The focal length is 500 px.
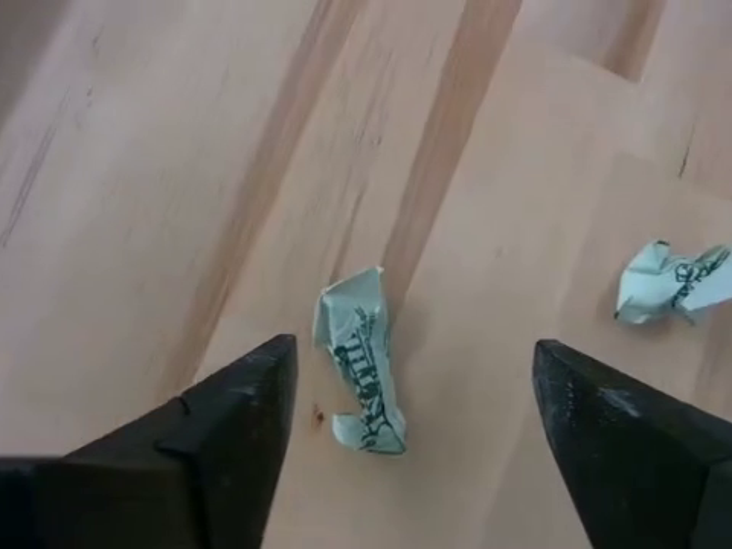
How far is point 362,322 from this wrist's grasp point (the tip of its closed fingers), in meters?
0.024

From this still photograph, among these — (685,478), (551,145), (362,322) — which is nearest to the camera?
(685,478)

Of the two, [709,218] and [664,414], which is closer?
[664,414]

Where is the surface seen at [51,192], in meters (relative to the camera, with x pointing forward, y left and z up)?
(0.133, 0.084, 0.022)

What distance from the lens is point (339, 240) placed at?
139mm

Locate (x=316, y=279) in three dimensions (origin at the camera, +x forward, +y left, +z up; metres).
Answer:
(0.137, 0.014, -0.001)

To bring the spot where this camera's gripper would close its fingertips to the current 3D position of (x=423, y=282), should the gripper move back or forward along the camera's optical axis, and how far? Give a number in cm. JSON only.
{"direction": "forward", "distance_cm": 3.1}

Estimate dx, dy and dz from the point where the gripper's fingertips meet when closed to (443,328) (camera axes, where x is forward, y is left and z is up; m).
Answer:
(0.030, -0.009, 0.005)

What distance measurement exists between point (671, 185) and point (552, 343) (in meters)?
0.084

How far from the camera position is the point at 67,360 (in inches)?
5.07

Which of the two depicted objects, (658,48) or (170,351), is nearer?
(170,351)

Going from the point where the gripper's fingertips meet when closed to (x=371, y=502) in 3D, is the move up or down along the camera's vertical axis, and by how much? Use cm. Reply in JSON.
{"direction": "down", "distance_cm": 4.1}

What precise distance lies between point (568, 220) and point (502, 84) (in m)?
0.046

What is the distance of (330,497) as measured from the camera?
13.1 cm

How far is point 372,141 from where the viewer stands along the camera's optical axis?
0.143m

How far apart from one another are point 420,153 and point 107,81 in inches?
3.51

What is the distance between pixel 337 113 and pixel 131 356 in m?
0.087

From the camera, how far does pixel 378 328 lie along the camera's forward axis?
0.129 m

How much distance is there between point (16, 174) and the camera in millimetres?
133

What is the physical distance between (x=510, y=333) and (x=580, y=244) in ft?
0.113

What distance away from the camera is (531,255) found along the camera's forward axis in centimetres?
14.4

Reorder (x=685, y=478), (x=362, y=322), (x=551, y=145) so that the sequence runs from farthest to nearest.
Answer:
(x=551, y=145), (x=362, y=322), (x=685, y=478)

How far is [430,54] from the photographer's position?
14.7 cm

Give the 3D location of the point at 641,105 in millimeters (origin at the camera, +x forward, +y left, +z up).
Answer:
(152, -86, 53)

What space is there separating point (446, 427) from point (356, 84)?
3.98 inches

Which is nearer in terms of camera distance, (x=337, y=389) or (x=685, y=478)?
(x=685, y=478)

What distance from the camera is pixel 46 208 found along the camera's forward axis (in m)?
0.132
